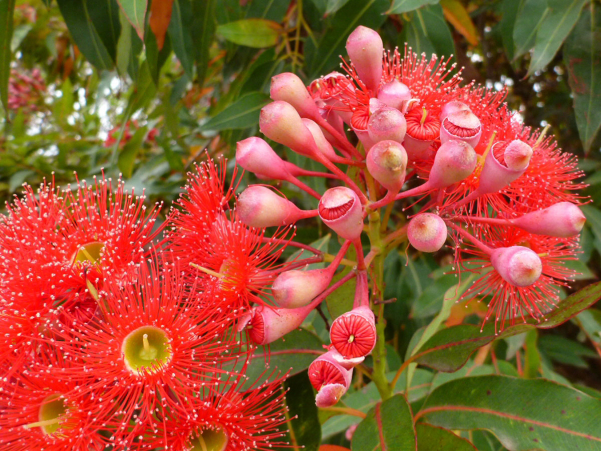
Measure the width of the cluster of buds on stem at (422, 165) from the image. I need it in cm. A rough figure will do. I'd put it at 12 cm.
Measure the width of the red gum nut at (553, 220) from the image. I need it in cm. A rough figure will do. I'd put it at 1 cm.
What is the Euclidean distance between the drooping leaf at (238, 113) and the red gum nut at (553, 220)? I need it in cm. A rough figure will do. Roughly 18 cm.
